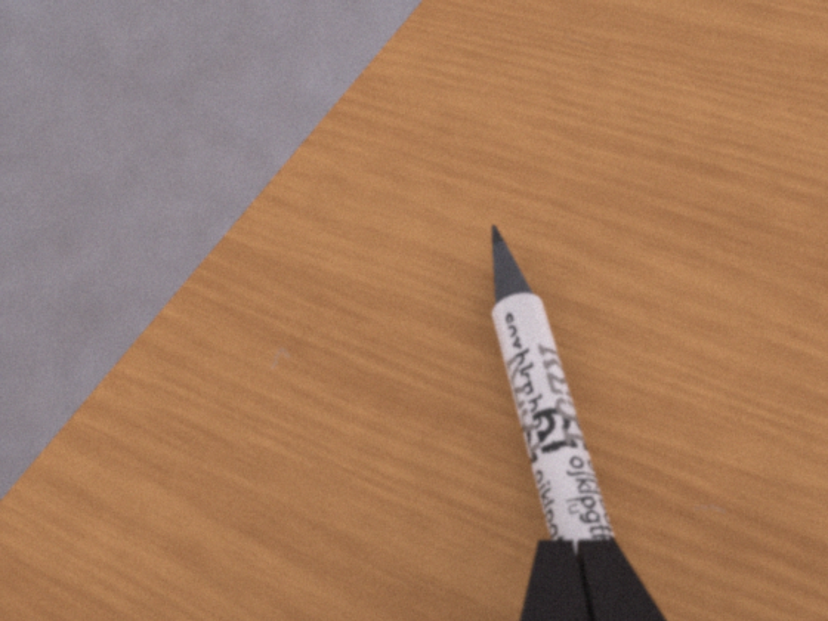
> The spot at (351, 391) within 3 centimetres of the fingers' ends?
No.
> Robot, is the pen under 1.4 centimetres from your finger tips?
No.
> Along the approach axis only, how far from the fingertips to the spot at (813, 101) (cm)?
9.3 centimetres forward.
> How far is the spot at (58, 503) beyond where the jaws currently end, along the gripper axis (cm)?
Approximately 2.6 centimetres.
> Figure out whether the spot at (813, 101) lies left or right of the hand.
Right, as far as I can tell.
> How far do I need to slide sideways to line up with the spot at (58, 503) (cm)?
It comes to 7.8 centimetres to the left.
